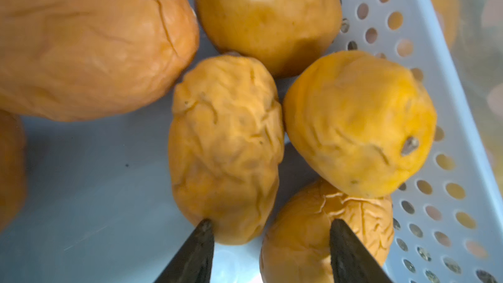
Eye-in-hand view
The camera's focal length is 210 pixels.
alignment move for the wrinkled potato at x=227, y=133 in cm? Left by 2 centimeters; up by 4 centimeters
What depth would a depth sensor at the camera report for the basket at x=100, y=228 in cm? 11 centimeters
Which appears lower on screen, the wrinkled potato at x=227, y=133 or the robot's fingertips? The robot's fingertips
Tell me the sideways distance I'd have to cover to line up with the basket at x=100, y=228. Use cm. Left by 9 centimeters
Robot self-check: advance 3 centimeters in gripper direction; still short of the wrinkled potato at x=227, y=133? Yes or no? No
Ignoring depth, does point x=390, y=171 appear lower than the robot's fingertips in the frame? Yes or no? No
